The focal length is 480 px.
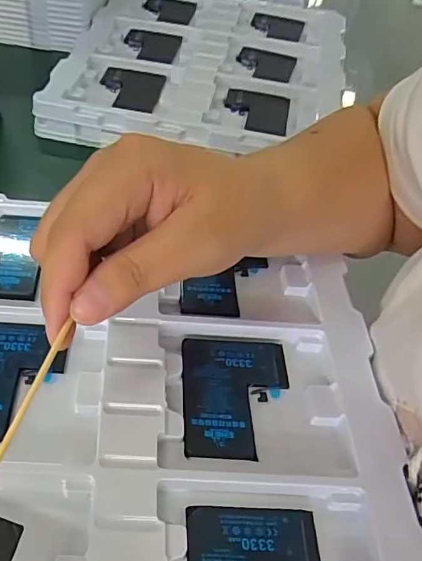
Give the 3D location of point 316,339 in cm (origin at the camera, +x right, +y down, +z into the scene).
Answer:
(6.0, 4.1, 30.0)

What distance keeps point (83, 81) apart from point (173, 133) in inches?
4.66

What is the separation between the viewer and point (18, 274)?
298 millimetres

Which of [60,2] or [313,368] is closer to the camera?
[313,368]

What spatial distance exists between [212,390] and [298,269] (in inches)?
4.83

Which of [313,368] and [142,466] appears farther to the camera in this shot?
[313,368]

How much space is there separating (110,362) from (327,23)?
0.552 meters

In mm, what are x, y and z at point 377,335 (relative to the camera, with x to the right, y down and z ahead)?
(93, 38, 292)

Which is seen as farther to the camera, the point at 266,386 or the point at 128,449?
the point at 266,386

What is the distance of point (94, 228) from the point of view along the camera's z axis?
0.598ft

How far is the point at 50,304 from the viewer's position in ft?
0.592

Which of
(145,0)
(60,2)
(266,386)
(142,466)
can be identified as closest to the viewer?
(142,466)

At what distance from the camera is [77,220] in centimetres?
18.0

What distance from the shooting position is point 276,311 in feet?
1.050

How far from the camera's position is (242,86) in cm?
53.3

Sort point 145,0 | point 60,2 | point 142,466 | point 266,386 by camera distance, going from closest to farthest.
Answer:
point 142,466 < point 266,386 < point 60,2 < point 145,0

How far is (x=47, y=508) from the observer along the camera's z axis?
0.199m

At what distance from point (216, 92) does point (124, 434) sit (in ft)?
1.247

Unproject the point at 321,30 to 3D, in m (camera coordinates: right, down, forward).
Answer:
(0.114, -0.267, 0.653)

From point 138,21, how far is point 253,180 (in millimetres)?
459

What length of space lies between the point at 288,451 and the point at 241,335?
0.257 ft

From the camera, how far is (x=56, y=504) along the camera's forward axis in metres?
0.202

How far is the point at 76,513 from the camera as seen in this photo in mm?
199
